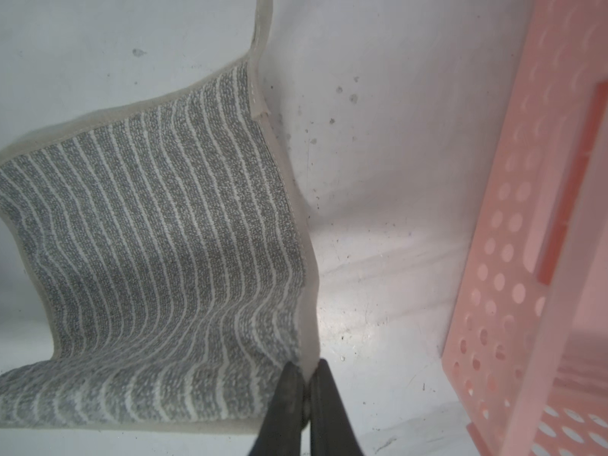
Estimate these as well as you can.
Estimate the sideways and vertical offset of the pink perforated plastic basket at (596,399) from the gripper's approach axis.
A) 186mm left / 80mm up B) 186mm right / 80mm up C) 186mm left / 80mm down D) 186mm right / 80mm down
D
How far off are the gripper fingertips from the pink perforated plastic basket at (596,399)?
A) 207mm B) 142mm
A
